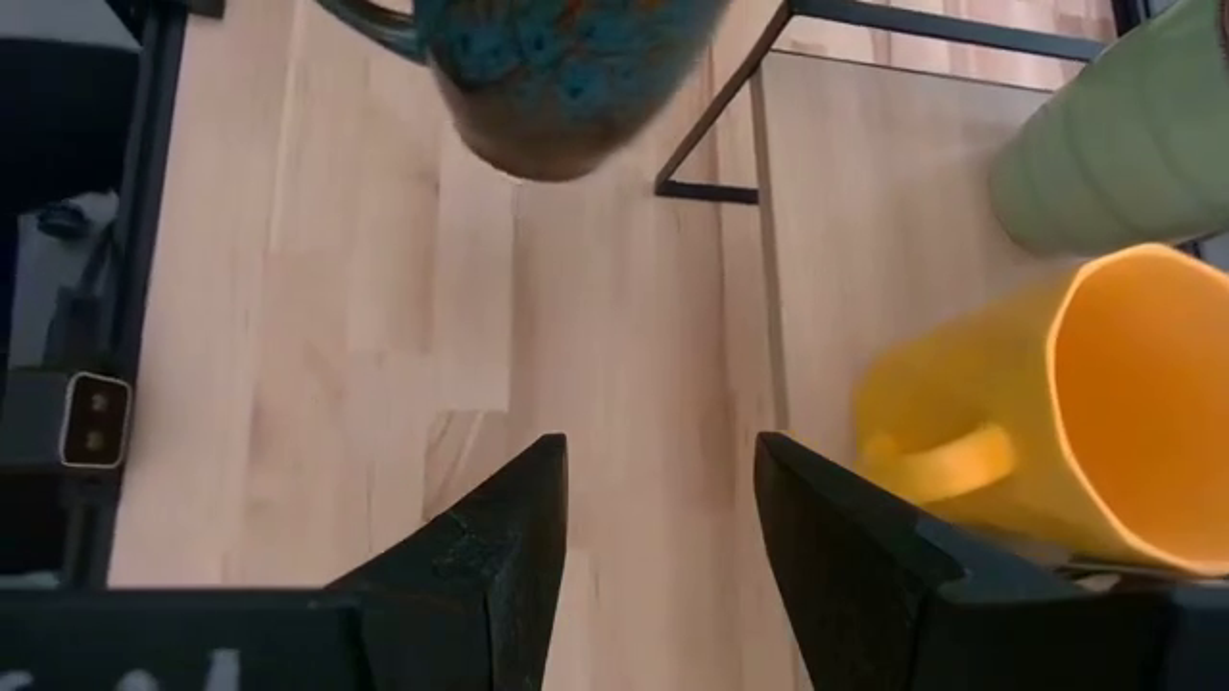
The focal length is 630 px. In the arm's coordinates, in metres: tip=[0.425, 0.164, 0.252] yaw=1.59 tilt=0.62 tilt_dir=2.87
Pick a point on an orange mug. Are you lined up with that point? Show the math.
Orange mug: at (1047, 415)
Going straight down, the gripper lands at: (535, 481)
Offset right in the image ≈ 0.108 m
Offset up in the image ≈ 0.014 m
Image right, in the arm's axes = (cos(yaw), sin(yaw)) = (cos(1.59), sin(1.59)) = (-0.019, 1.000)
Image up, in the arm's axes = (-sin(yaw), cos(yaw)) = (-1.000, -0.019)
Move = offset right · image right + offset up · image up = 0.108 · (-0.019, 1.000) + 0.014 · (-1.000, -0.019) = (-0.016, 0.108) m
Target = tip + move = (0.425, 0.164) + (-0.016, 0.108) = (0.409, 0.272) m
Length of the move = √((-0.016)² + 0.108²) = 0.109 m
Lined up (within 0.02 m)? 0.109 ≥ 0.02, so no
